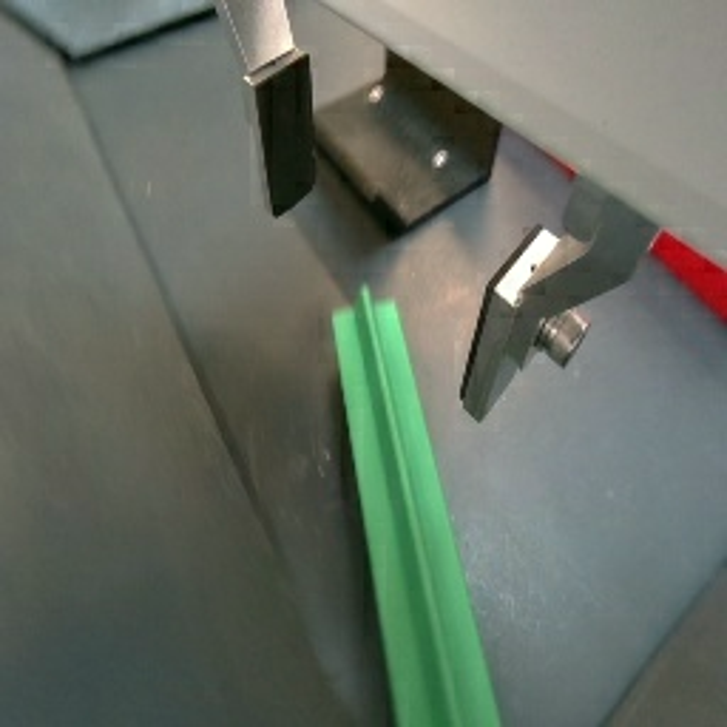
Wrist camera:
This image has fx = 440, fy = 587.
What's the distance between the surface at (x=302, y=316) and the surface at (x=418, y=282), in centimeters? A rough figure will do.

about 7 centimeters

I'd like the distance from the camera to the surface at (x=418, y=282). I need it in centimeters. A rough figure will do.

about 27 centimeters

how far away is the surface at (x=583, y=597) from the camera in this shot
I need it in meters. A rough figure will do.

about 0.19 meters

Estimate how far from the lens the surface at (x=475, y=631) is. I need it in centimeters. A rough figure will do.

about 16 centimeters

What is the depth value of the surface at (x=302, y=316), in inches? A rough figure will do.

about 10 inches

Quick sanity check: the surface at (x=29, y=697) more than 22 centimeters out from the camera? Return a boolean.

false

